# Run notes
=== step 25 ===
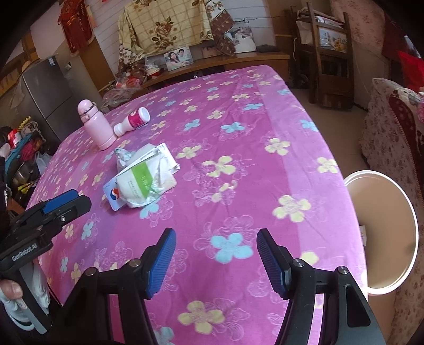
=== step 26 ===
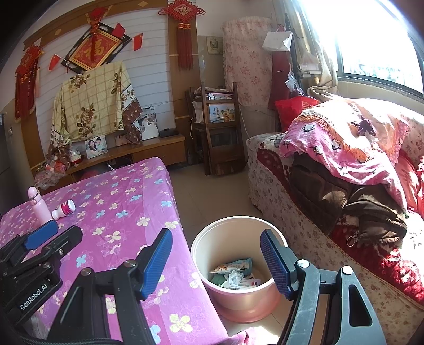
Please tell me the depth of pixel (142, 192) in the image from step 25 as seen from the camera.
20.7 centimeters
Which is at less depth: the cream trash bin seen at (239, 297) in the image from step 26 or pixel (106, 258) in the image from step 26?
Pixel (106, 258) in the image from step 26
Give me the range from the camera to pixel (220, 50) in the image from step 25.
103.0 centimeters
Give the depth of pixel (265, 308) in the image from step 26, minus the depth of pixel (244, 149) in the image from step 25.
23.7 centimeters
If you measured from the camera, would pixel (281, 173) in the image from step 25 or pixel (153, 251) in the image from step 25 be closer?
Pixel (153, 251) in the image from step 25
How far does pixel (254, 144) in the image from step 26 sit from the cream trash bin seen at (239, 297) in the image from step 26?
76.6 centimeters
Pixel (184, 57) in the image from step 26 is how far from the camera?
137.8 centimeters
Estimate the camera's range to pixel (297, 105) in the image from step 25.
29.5 centimeters
